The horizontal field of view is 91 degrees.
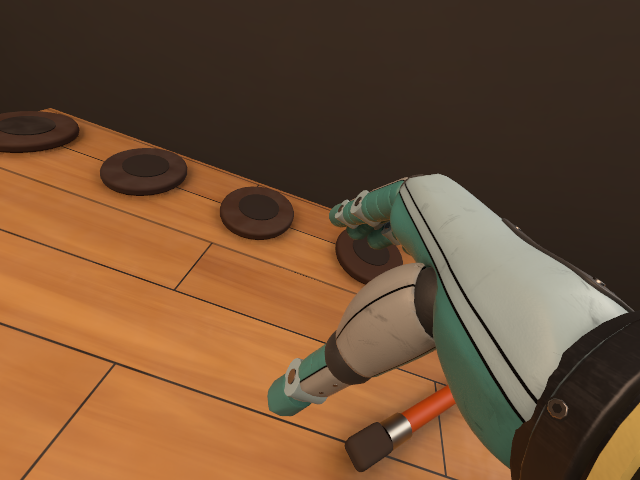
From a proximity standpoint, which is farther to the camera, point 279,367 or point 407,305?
point 279,367

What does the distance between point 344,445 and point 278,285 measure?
229mm

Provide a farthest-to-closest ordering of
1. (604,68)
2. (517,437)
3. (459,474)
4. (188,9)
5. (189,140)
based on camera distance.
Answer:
(189,140) → (188,9) → (604,68) → (459,474) → (517,437)

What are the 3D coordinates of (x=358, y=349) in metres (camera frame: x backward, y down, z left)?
(-0.109, 0.038, -0.013)

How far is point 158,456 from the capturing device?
0.923 ft

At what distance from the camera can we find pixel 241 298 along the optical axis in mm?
440

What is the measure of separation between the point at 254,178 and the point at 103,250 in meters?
0.552

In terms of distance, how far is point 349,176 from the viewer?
881mm

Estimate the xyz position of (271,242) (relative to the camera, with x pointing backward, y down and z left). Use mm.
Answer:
(-550, 4, 84)

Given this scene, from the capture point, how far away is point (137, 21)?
0.757 metres

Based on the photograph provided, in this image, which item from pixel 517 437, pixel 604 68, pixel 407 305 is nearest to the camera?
pixel 517 437

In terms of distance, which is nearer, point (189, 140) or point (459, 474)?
point (459, 474)

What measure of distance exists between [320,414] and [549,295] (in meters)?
0.338

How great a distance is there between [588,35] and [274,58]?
25.54 inches

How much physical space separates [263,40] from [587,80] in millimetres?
706

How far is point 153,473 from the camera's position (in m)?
0.272

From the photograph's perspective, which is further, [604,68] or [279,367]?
[604,68]

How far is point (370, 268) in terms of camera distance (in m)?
0.544

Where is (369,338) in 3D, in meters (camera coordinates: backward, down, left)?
(-0.104, 0.032, -0.016)

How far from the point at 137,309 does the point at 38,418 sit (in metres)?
0.131

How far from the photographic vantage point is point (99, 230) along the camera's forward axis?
460mm

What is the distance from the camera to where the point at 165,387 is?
0.326m

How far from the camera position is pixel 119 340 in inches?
13.74
